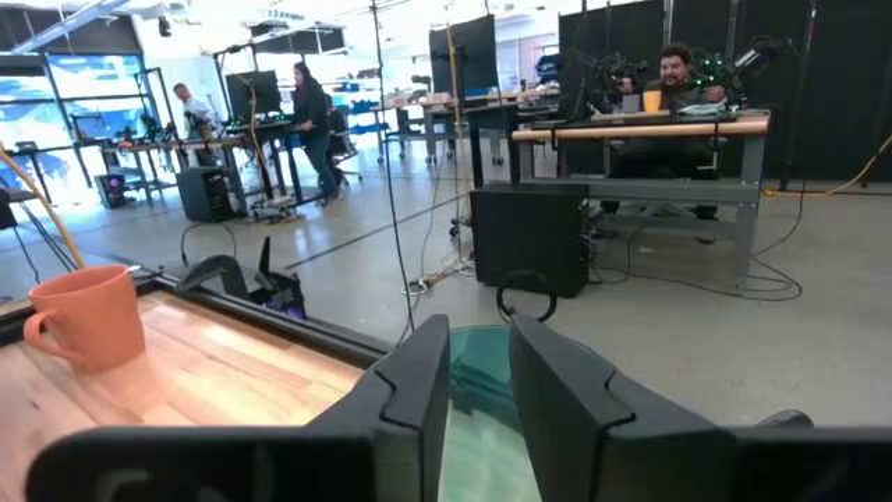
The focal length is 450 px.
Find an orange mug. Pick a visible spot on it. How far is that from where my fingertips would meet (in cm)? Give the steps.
Where the fingertips would meet: pixel (485, 331), depth ≈ 10.9 cm
Orange mug: pixel (85, 300), depth ≈ 45.8 cm
Ahead = object depth − fingertip depth = 45.8 − 10.9 = 34.9 cm
Right of the fingertips ≈ -37.7 cm
Down from the fingertips ≈ 2.8 cm
Total distance = √(ahead² + right² + down²) = √(34.9² + (-37.7)² + 2.8²) = 51.5 cm
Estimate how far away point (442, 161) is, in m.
5.253
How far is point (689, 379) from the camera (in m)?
1.778
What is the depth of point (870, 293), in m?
2.259
